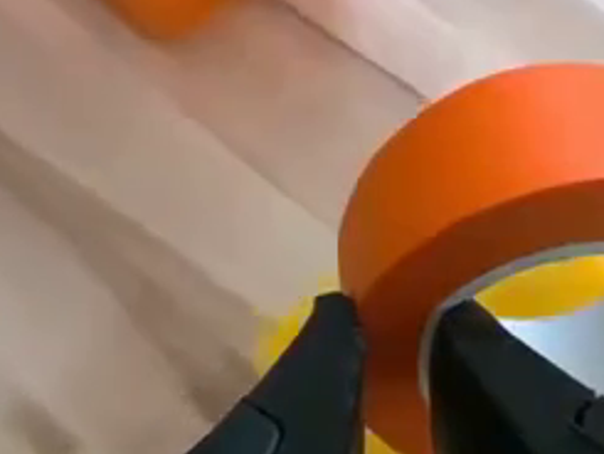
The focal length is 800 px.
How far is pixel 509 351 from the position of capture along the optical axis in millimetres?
86

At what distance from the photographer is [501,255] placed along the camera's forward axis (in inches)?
3.91

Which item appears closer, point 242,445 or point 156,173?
point 242,445

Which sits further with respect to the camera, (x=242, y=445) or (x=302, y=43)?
(x=302, y=43)

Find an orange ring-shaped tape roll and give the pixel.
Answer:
(573,245)

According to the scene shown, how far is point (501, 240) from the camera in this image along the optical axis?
9.8cm

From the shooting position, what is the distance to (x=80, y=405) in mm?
216

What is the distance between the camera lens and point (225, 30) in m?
0.273

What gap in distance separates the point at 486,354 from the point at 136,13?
0.203 meters

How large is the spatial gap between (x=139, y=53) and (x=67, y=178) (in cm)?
5.1

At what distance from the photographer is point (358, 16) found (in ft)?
0.915

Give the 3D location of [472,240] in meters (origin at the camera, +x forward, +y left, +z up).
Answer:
(0.098, -0.021, -0.002)

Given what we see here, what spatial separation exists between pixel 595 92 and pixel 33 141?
7.46 inches

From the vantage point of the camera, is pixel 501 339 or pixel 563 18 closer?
pixel 501 339

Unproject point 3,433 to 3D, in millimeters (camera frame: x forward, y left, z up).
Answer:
(212, 77, -53)

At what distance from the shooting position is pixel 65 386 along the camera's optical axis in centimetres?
21.8

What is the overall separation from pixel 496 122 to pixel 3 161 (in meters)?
0.183

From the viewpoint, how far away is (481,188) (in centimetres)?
9.7
